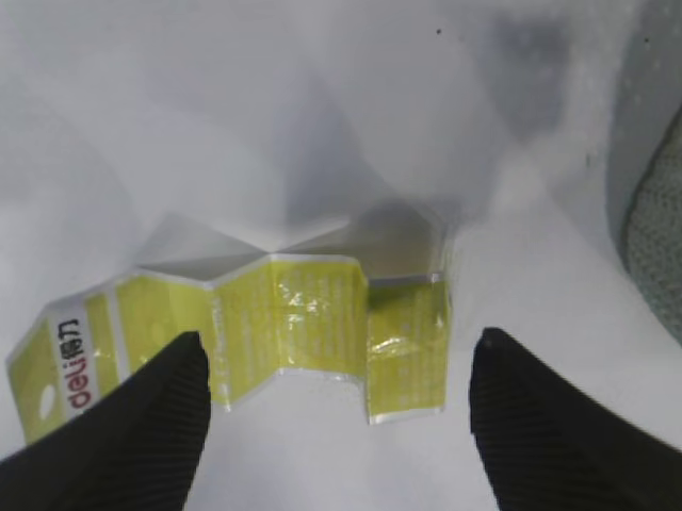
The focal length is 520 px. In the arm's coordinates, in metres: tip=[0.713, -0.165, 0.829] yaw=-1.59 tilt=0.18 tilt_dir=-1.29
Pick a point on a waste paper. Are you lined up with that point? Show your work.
Waste paper: at (277, 315)
Going straight down, the gripper lands at: (320, 291)
Offset right in the image ≈ -0.012 m
Offset up in the image ≈ -0.009 m
Image right, in the arm's axes = (cos(yaw), sin(yaw)) = (cos(-1.59), sin(-1.59)) = (-0.019, -1.000)
Image up, in the arm's axes = (-sin(yaw), cos(yaw)) = (1.000, -0.019)
Move = offset right × image right + offset up × image up = -0.012 × (-0.019, -1.000) + (-0.009) × (1.000, -0.019) = (-0.009, 0.012) m
Target = tip + move = (0.713, -0.165) + (-0.009, 0.012) = (0.704, -0.153) m
Length of the move = √((-0.009)² + 0.012²) = 0.015 m
Lined up (within 0.02 m)? 0.015 < 0.02, so yes
